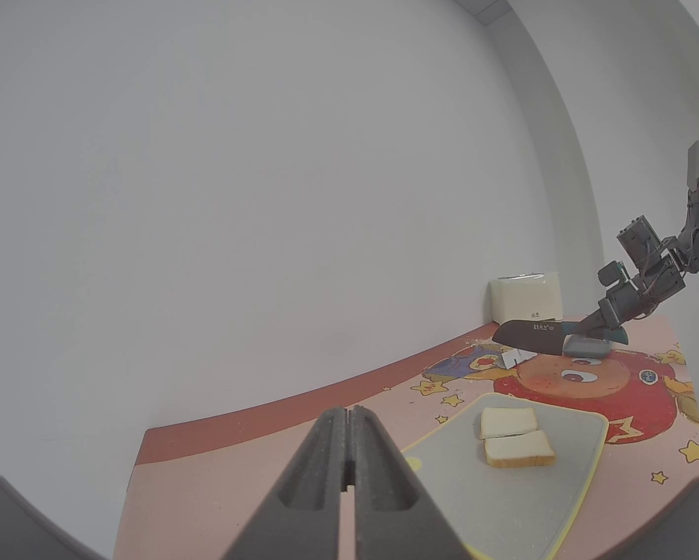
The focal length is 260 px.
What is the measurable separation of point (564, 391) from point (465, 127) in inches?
38.96

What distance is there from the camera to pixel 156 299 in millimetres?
367

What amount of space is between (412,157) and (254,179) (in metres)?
0.472

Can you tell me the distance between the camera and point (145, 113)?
1.165ft

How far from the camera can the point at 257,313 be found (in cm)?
45.7

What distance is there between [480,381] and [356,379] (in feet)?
0.832

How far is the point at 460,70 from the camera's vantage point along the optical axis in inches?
37.86

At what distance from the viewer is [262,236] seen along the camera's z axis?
47.2 cm

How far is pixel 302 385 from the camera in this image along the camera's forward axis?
49.0cm

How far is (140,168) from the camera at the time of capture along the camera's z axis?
0.357 metres

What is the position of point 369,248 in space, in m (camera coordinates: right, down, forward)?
(0.047, -0.073, 0.599)

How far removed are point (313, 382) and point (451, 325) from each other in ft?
1.496

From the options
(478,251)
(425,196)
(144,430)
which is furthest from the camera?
(478,251)

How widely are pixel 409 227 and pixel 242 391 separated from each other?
1.833 ft

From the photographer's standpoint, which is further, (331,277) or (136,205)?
(331,277)

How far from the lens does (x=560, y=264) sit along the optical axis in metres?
1.361

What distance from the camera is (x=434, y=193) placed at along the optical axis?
29.31 inches

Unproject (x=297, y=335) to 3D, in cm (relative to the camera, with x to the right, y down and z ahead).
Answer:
(-10.1, 11.0, 49.4)

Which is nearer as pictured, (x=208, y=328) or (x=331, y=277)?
(x=208, y=328)

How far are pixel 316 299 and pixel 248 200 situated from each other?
0.239 m

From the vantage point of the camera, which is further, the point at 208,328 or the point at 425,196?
the point at 425,196

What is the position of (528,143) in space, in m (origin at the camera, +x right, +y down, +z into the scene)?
(1.122, -0.847, 1.286)

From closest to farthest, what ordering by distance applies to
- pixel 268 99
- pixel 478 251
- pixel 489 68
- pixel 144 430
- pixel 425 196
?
pixel 144 430 < pixel 268 99 < pixel 425 196 < pixel 478 251 < pixel 489 68
